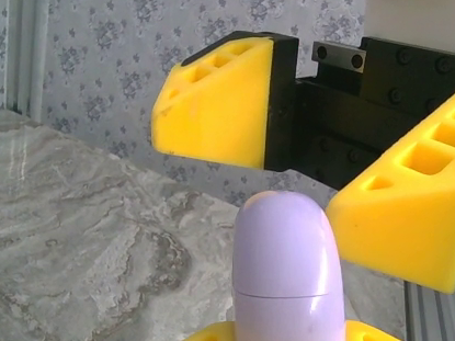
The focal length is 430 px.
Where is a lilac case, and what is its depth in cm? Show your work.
Position in the image: (288, 277)
Opposite edges: (235, 313), (344, 305)
Apparent span = √((344 − 235)² + (313 − 305)²) = 109 px
Actual span ≈ 1.9 cm
Distance from the camera = focal length × actual span / apparent span = 430 × 1.9 / 109 = 7.5 cm
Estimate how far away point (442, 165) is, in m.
0.108
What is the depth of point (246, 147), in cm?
18.6
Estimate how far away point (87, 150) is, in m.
0.681
